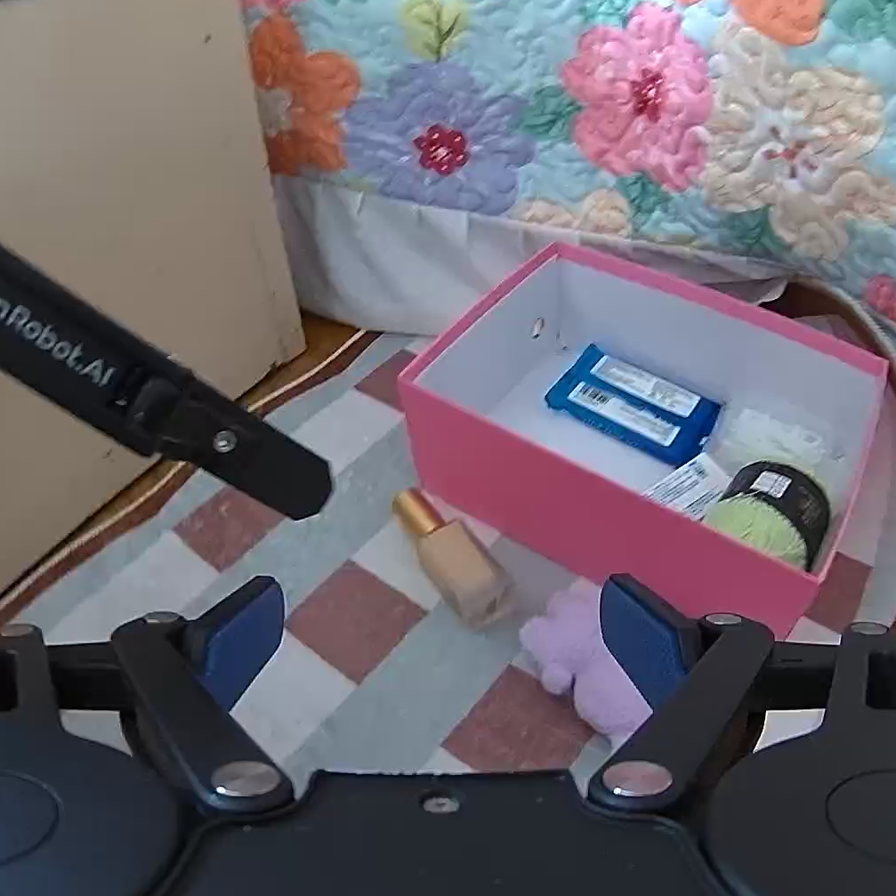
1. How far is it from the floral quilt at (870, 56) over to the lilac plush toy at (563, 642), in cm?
38.9
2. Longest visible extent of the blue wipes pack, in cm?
12.6
